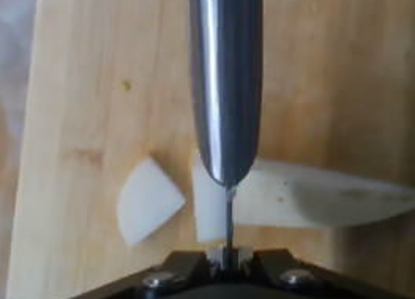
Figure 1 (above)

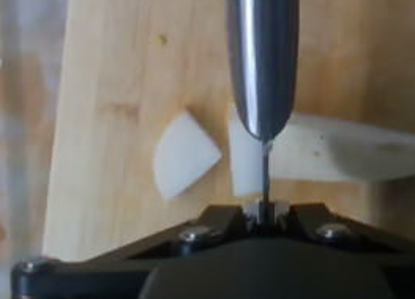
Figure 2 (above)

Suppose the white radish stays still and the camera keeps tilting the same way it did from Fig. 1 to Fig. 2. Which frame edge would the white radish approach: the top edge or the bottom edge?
the top edge
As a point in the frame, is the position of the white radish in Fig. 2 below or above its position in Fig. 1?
above
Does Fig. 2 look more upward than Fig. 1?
no
